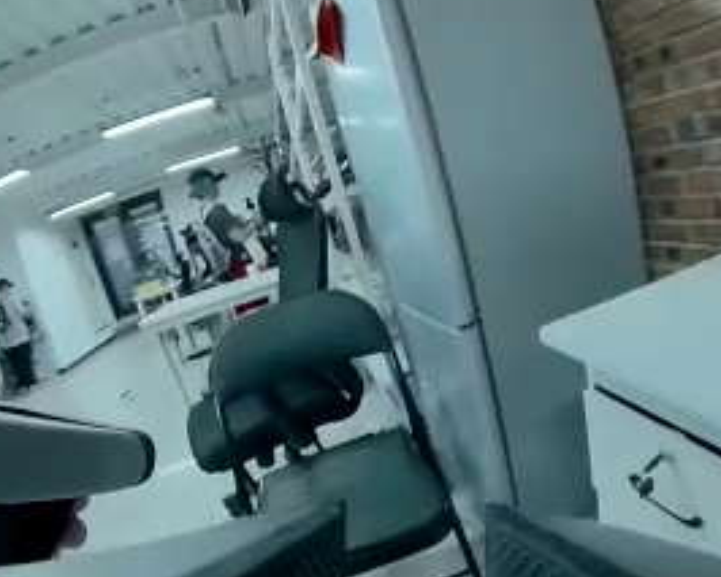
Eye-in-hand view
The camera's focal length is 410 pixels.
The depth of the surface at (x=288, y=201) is 124.4 cm.
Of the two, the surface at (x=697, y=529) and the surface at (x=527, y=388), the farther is the surface at (x=527, y=388).
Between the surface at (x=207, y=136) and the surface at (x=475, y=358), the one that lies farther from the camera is the surface at (x=207, y=136).
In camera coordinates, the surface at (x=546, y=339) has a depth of 49.2 cm.
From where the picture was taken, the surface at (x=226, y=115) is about 423.1 cm away.
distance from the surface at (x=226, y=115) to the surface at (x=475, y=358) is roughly 434.6 cm
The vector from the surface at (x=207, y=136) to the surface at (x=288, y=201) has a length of 363.0 cm.
